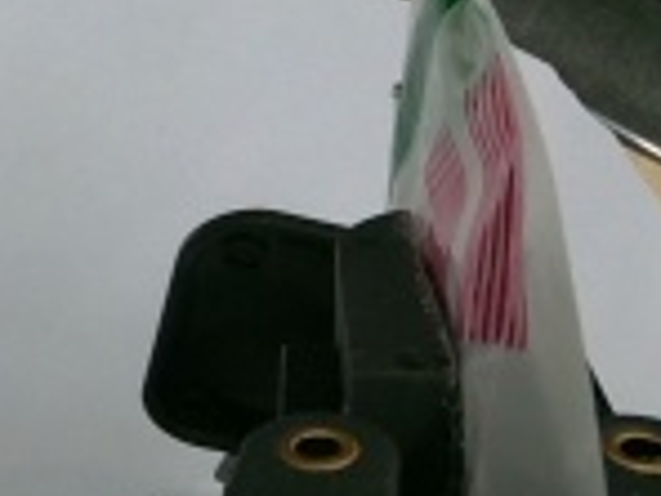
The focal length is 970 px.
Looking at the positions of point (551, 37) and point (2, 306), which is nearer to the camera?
point (2, 306)

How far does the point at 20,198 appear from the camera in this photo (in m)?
0.357

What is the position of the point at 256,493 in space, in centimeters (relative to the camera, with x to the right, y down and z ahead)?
(-0.5, 1.7, 6.9)

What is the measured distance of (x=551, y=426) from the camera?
0.238ft

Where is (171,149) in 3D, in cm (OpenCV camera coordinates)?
(-6.3, -3.9, 38.5)

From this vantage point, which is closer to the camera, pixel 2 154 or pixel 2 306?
pixel 2 306

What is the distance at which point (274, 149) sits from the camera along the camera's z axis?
0.398 m

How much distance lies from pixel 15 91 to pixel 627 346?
263 mm

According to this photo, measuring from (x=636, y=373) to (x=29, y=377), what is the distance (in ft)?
0.752

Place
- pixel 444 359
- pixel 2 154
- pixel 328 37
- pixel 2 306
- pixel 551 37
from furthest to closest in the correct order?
pixel 551 37
pixel 328 37
pixel 2 154
pixel 2 306
pixel 444 359

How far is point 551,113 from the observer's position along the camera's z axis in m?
0.444

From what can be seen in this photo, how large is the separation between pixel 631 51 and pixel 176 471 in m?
1.308

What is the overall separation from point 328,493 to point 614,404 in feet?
1.070

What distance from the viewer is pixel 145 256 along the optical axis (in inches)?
14.10

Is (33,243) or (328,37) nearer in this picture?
(33,243)

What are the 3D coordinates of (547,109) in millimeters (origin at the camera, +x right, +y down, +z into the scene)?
(100, -64, 445)

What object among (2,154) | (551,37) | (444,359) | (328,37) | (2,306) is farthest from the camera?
(551,37)

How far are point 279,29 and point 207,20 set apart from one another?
3.2 centimetres

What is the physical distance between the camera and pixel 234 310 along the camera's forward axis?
7.69 inches

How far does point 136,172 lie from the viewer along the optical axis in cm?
37.6

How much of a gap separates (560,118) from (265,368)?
0.280m

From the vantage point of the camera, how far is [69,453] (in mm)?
313

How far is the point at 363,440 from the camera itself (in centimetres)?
7.5
